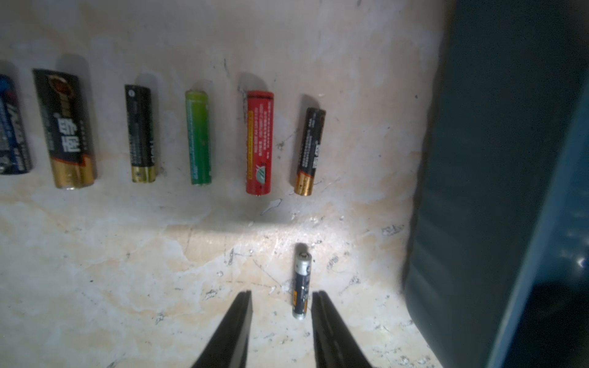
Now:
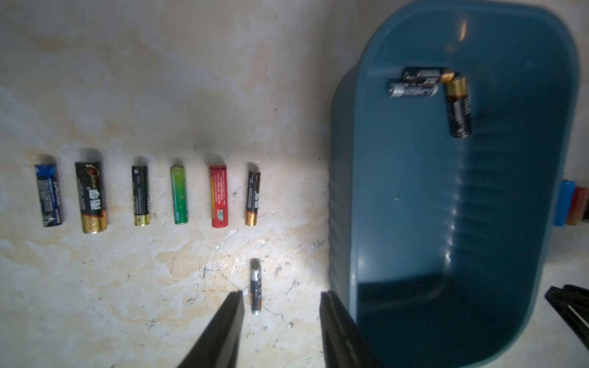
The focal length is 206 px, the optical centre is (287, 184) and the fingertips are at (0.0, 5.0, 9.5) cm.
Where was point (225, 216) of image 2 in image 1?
[267, 176]
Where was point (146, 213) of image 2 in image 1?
[150, 165]
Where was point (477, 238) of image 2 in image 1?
out of view
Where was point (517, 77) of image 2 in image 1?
out of view
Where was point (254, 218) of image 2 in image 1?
[310, 184]
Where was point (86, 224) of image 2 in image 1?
[60, 175]
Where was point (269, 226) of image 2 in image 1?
[327, 198]
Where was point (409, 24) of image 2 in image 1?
out of view
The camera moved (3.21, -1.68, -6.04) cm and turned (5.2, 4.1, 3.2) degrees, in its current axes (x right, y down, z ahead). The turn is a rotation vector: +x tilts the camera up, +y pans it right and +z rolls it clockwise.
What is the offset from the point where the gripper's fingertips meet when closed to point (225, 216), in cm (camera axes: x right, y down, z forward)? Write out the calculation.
Same point in image 1: (267, 176)
Lens distortion: small
Without the rotation = (267, 176) rotated by (-5.2, -4.1, -3.2) degrees = (252, 196)
Parallax in x = 252 - 225 = 27 px
Pixels from centre = 252 - 287 = -35 px
Depth = (focal length * move right - pixels from centre * move ahead) / parallax = (206 * 3.21 - (-35) * (-6.04)) / 27 = (661.26 - 211.4) / 27 = 449.86 / 27 = 16.7 cm
Right of the camera ~ -5.0 cm
Down from the camera ~ 2.4 cm
Offset = (right, down, depth) - fingertips = (-5.0, 2.4, 16.7) - (0.0, 5.0, 9.5) = (-5.0, -2.6, 7.2) cm
Would the fingertips close on that exact spot? no
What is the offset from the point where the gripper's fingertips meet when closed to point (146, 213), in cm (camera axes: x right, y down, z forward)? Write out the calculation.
Same point in image 1: (150, 165)
Lens distortion: small, but non-square pixels can throw off triangulation
Depth by eye ~ 15.8 cm
Right of the camera = (x - centre x) * depth / focal length = (146 - 287) * 15.8 / 206 = -10.8 cm
Down from the camera = (y - centre y) * depth / focal length = (213 - 184) * 15.8 / 206 = 2.2 cm
Offset = (right, down, depth) - fingertips = (-10.8, 2.2, 15.8) - (0.0, 5.0, 9.5) = (-10.8, -2.8, 6.3) cm
Would the fingertips close on that exact spot? no
